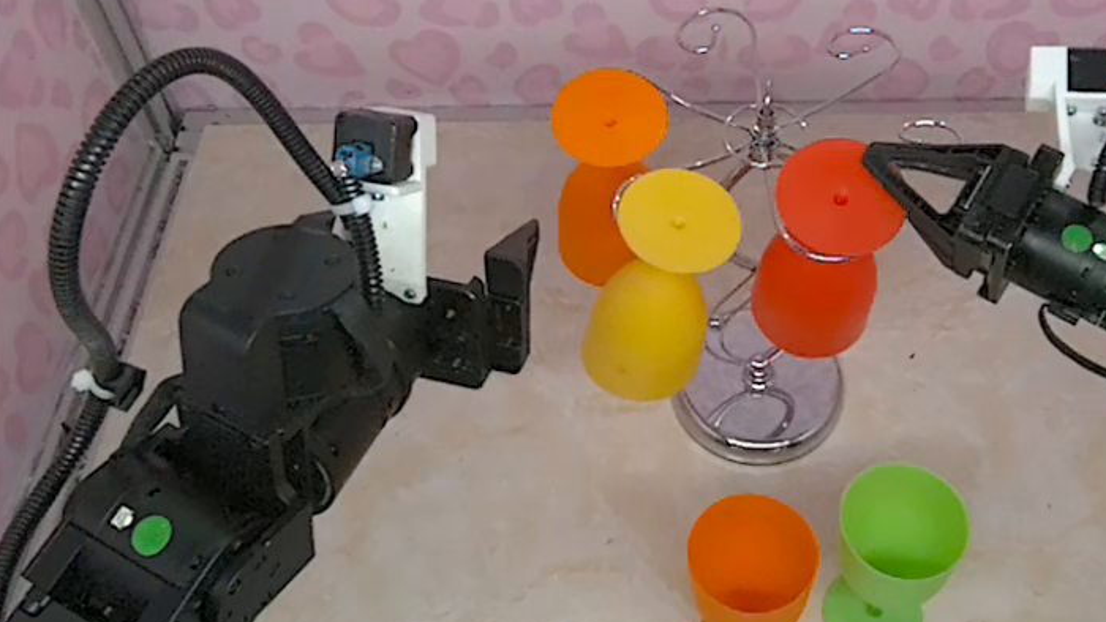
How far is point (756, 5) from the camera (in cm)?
117.0
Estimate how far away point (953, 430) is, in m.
0.999
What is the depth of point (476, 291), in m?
0.572
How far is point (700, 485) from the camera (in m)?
0.970
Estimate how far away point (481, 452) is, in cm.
99.3
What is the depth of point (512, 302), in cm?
59.1
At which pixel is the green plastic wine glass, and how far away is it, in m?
(904, 526), 0.824 m
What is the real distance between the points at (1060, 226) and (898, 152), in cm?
10.2
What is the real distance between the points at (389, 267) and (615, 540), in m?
0.446
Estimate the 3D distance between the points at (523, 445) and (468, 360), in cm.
41.5
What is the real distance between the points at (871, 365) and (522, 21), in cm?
48.0
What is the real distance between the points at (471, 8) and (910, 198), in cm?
62.7
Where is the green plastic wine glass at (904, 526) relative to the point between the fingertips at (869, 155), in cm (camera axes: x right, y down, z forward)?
4.8, 25.2, 13.8
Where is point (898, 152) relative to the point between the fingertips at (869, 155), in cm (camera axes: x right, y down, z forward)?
1.5, -0.1, -0.9
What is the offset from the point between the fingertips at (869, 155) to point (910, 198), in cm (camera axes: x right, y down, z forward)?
1.9, 2.5, -2.4
